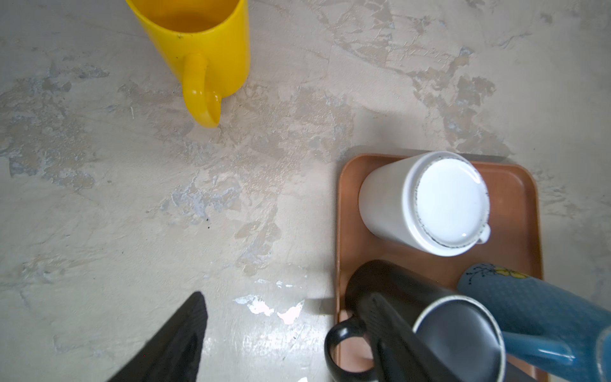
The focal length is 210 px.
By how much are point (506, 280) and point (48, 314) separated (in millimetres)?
451

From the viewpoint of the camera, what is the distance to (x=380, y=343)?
8.2cm

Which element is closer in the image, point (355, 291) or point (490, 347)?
point (490, 347)

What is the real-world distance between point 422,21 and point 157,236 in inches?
15.97

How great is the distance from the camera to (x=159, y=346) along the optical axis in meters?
0.061

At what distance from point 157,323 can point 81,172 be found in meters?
0.158

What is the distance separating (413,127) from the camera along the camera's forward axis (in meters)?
0.270

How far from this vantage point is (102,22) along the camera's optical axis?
0.736 ft

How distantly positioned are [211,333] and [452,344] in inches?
8.25

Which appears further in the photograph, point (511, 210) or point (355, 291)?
point (511, 210)

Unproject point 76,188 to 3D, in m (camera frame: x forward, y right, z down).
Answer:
(0.208, -0.211, 0.005)

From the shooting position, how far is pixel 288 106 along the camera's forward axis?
247 mm

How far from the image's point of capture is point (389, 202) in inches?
7.48

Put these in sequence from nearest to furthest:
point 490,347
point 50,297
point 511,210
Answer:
point 490,347
point 50,297
point 511,210

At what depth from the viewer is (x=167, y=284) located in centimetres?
21.4

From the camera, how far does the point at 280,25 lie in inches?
10.00

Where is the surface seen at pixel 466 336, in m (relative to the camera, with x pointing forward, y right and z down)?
(0.153, 0.124, 0.102)

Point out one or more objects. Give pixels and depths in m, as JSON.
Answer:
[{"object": "yellow mug", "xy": [201, 49], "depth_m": 0.151}]
